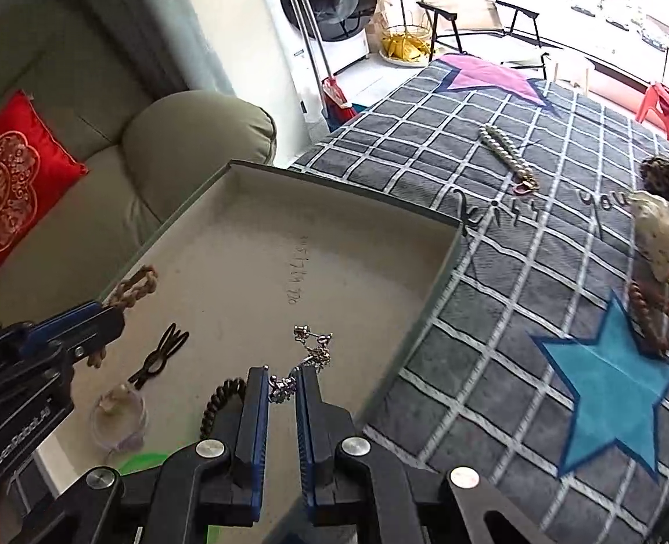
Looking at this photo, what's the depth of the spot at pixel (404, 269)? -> Looks like 23.8 centimeters.
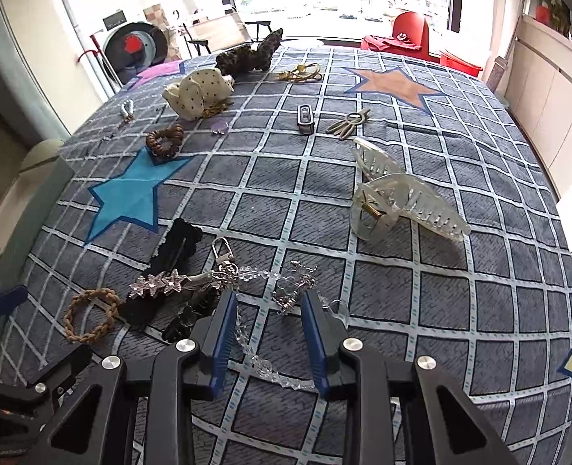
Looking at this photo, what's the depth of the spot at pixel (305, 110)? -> Looks like 24.2 centimeters.
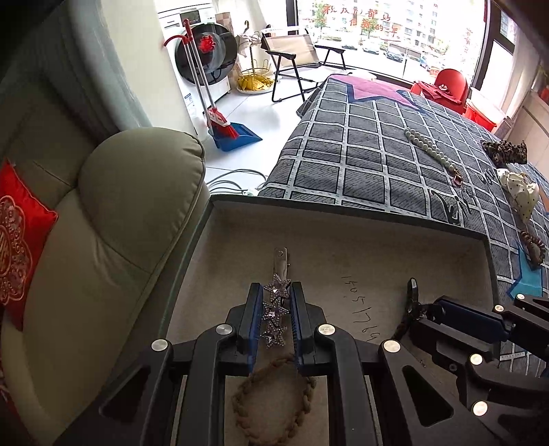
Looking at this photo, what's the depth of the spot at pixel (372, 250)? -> Looks like 13.3 centimeters.
